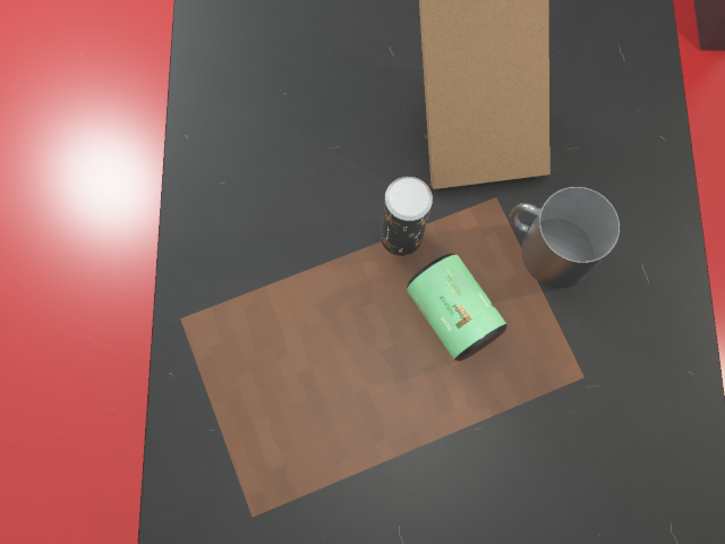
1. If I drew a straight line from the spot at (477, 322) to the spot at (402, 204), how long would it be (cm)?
15.9 cm.
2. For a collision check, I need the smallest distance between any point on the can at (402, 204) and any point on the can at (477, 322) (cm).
3.6 cm.
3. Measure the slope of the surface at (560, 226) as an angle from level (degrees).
1°.
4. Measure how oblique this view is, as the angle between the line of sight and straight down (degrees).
17°.
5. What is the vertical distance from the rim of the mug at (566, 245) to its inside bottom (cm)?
10.2 cm.
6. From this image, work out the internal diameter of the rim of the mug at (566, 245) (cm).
9.0 cm.
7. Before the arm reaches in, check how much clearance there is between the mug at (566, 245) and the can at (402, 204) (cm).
10.3 cm.
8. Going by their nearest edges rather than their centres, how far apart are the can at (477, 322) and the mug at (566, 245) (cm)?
7.5 cm.
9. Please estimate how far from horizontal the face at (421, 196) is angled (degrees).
1°.
